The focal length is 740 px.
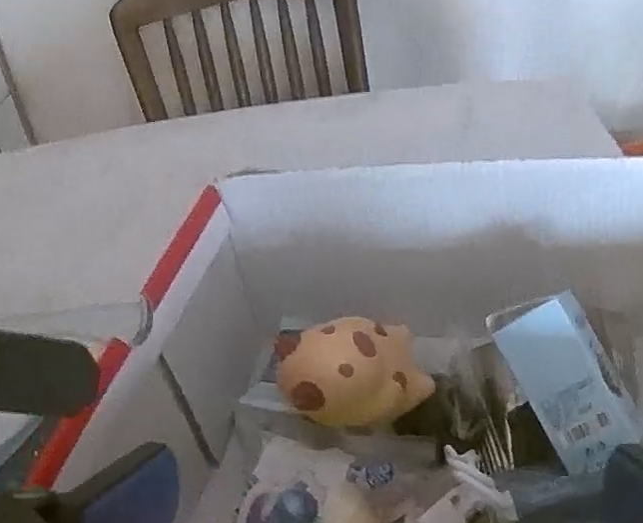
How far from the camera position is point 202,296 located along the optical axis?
0.37m

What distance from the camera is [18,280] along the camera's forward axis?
1.885ft

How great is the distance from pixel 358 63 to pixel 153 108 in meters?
0.41

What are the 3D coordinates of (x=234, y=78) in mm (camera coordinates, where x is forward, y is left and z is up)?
(1377, 168, 344)

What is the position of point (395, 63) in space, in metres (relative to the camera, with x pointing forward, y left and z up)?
(1.361, -0.135, 0.371)

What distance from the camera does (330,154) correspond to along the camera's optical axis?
2.053 ft

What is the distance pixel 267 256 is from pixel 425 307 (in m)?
0.09

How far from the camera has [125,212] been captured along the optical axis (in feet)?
2.04

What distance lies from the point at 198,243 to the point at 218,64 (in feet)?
3.60

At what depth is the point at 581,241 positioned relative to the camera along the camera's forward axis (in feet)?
1.17

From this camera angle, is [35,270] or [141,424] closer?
[141,424]

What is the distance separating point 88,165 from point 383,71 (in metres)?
0.79

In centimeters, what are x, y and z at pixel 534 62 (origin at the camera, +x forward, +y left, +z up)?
(132.8, -39.5, 37.7)

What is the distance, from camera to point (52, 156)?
76.0 cm

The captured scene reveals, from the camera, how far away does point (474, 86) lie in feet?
2.21

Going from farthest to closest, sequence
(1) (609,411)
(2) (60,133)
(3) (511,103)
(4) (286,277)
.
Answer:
1. (2) (60,133)
2. (3) (511,103)
3. (4) (286,277)
4. (1) (609,411)

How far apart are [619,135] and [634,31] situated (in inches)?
8.84

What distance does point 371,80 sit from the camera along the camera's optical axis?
4.541 ft

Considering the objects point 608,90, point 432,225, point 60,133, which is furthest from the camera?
point 60,133

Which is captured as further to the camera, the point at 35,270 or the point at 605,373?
the point at 35,270

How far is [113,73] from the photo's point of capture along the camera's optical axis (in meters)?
1.42

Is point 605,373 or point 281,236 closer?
point 605,373

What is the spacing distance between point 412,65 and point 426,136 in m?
0.79
